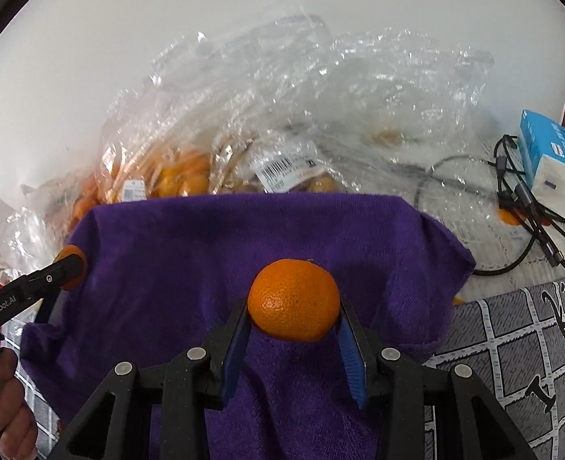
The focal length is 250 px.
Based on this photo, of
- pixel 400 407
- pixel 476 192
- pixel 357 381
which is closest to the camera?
pixel 400 407

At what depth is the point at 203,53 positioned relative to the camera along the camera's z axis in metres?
0.213

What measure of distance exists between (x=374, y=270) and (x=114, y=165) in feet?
1.041

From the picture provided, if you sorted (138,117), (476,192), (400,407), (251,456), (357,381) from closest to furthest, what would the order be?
(400,407) → (357,381) → (251,456) → (476,192) → (138,117)

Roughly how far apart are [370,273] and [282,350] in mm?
70

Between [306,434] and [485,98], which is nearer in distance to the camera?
[306,434]

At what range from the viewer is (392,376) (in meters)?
0.062

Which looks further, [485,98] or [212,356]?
[485,98]

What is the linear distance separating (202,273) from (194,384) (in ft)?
0.406

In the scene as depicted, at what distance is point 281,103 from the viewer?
207 mm

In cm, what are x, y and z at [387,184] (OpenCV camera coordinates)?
(8.1, -3.6, 18.1)

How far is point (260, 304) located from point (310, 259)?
0.070 metres

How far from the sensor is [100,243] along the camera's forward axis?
23.1cm

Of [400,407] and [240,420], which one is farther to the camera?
[240,420]

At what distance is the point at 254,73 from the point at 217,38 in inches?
2.77

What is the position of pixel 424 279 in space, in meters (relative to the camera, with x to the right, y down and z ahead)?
(0.073, 0.025, 0.112)

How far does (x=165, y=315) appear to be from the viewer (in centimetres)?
16.3

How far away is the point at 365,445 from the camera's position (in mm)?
81

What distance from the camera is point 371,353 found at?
72 mm

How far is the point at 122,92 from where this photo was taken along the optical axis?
0.666 feet

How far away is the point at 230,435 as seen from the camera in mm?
102

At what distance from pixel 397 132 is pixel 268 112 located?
120 millimetres

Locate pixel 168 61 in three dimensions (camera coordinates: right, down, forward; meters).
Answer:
(-0.134, -0.198, 0.221)
